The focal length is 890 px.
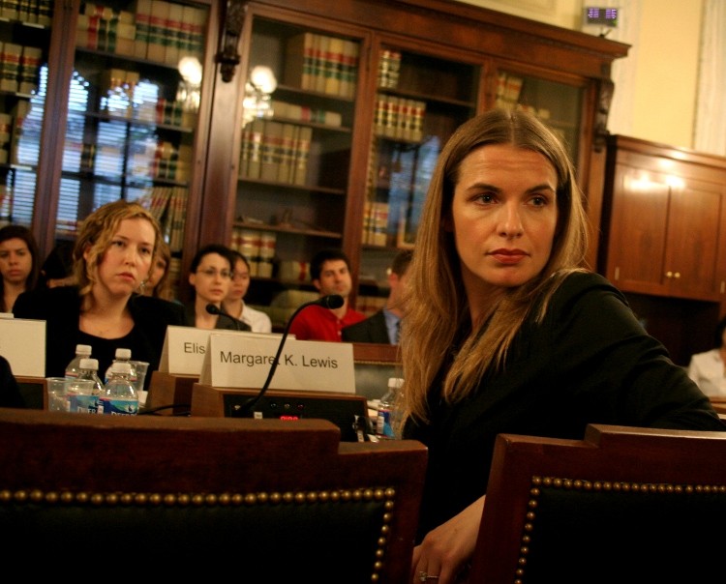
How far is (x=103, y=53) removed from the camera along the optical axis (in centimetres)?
432

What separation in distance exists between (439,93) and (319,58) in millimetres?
748

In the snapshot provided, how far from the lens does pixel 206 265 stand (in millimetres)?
4234

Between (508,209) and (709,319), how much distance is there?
5.16 metres

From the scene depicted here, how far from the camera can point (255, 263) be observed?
15.6 ft

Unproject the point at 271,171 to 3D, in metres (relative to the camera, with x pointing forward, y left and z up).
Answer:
(4.76, 0.49, 0.65)

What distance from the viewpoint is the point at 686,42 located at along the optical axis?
614 centimetres

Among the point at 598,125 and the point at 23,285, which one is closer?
the point at 23,285

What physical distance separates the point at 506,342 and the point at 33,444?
697 mm

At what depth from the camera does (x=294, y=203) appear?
16.0ft

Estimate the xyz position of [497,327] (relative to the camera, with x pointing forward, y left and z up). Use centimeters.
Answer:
(121, -18, -5)

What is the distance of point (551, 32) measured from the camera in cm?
510

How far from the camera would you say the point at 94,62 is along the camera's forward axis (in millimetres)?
4305

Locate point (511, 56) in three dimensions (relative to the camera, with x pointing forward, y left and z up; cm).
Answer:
(506, -85, 134)

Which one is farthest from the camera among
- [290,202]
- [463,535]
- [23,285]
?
[290,202]

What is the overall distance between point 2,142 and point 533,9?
3.25m

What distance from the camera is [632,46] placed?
5.81m

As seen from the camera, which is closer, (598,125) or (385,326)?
(385,326)

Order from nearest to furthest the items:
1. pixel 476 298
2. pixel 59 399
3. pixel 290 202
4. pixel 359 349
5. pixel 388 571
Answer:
pixel 388 571 → pixel 476 298 → pixel 59 399 → pixel 359 349 → pixel 290 202

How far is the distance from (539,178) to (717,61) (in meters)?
5.62

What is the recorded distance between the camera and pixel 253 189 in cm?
470

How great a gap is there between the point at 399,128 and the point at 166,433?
4495 mm

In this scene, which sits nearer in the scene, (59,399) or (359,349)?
(59,399)
